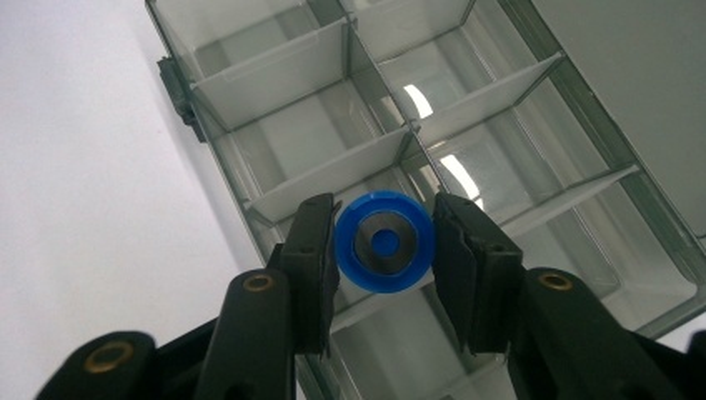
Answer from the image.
depth from camera for pixel (535, 180) About 16.6 cm.
depth from camera for pixel (262, 245) About 12.3 cm.
depth from camera for pixel (283, 217) About 15.5 cm.
depth from camera for pixel (37, 240) About 15.7 cm.
